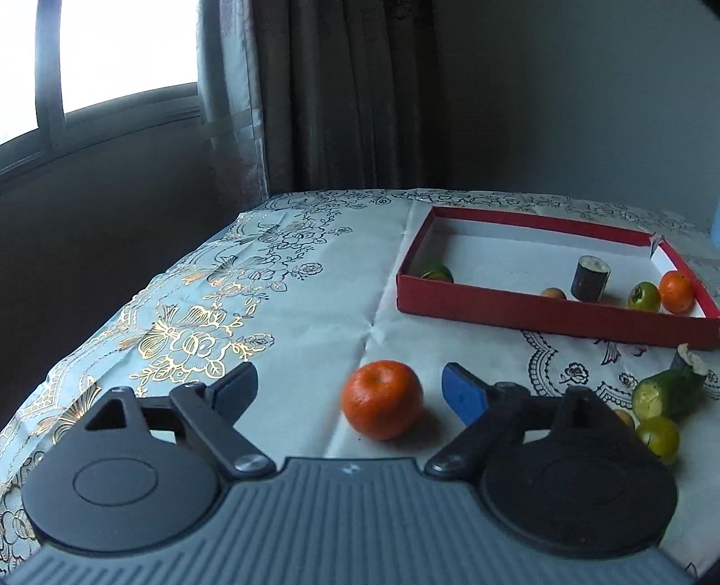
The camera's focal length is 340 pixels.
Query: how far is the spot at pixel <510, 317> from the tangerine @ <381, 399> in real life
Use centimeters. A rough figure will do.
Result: 13 centimeters
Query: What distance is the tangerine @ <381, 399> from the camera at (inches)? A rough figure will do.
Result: 6 inches
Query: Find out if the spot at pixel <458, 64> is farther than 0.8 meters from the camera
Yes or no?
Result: yes
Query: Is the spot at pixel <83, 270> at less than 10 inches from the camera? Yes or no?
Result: no
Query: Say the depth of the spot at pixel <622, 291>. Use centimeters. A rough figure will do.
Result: 26 centimeters
